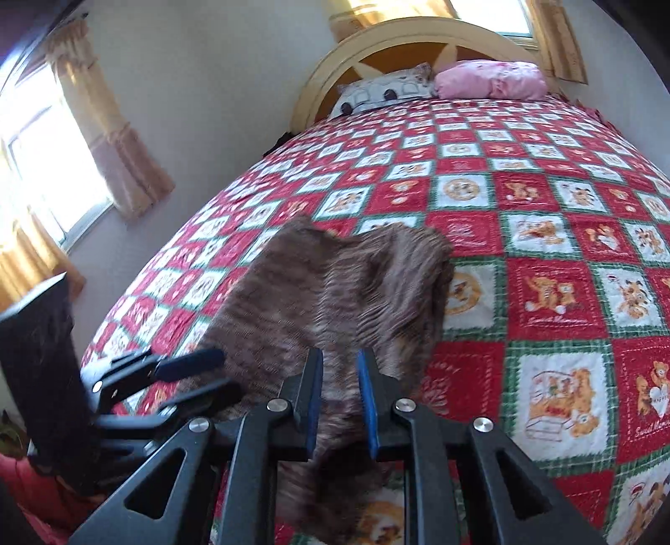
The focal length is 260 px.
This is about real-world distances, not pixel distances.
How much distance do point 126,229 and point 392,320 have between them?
65.18 inches

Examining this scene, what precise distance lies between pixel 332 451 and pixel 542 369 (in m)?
0.14

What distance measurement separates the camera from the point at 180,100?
1224mm

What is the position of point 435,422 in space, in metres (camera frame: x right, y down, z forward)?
(0.030, 0.041, 0.067)

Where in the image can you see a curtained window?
[50, 159]

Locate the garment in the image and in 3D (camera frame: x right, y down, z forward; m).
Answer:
(335, 285), at (-0.002, -0.003, 0.221)

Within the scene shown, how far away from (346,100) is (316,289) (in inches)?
54.55

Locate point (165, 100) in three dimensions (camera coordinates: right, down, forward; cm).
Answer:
(-120.7, -131.5, 112.4)

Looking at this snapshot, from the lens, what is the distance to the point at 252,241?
16.44 inches

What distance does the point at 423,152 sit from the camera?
1.464ft

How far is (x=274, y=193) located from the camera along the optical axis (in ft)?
1.79

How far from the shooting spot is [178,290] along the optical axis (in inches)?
16.54

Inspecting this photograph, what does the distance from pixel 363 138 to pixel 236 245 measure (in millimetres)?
504

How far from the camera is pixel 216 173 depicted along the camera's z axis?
1609 mm

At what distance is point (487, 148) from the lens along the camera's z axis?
0.38m

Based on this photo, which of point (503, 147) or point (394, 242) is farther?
point (503, 147)

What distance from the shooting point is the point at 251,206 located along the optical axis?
0.55 m

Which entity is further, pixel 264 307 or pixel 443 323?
pixel 264 307

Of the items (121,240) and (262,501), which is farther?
(121,240)
